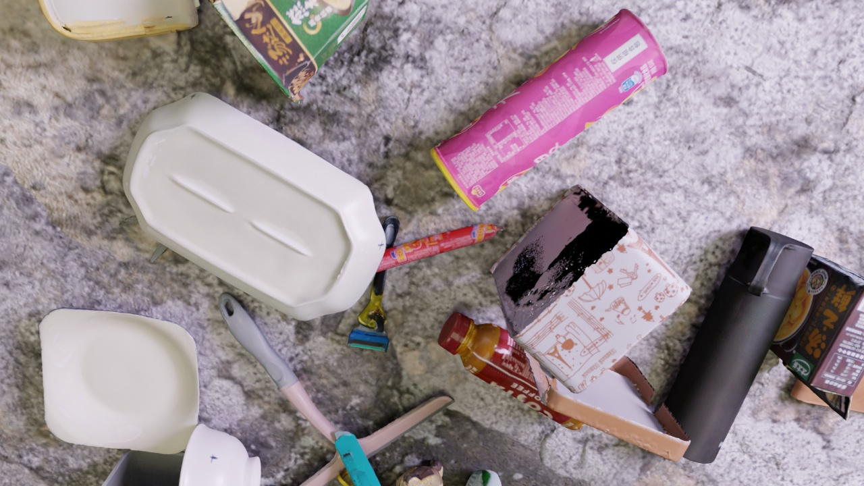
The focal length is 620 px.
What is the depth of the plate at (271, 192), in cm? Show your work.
Edge pixels: (133, 139), (372, 276)
Real span across the view ≈ 25.9 cm
Span in the image = √((372 − 133)² + (276 − 139)²) = 275 px
Distance from the camera = focal length × real span / span in the image = 620 × 25.9 / 275 = 58.4 cm
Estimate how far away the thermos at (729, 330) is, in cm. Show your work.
Edge pixels: (790, 237), (684, 457)
Real span across the view ≈ 24.7 cm
Span in the image = √((790 − 684)² + (457 − 237)²) = 244 px
Distance from the camera = focal length × real span / span in the image = 620 × 24.7 / 244 = 62.8 cm
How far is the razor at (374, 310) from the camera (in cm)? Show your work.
Edge pixels: (393, 216), (366, 348)
Real span across the view ≈ 13.8 cm
Span in the image = √((393 − 366)² + (348 − 216)²) = 135 px
Distance from the camera = focal length × real span / span in the image = 620 × 13.8 / 135 = 63.4 cm
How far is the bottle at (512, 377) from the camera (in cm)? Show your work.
Edge pixels: (438, 337), (583, 424)
Real span across the view ≈ 17.6 cm
Span in the image = √((583 − 438)² + (424 − 337)²) = 169 px
Distance from the camera = focal length × real span / span in the image = 620 × 17.6 / 169 = 64.6 cm
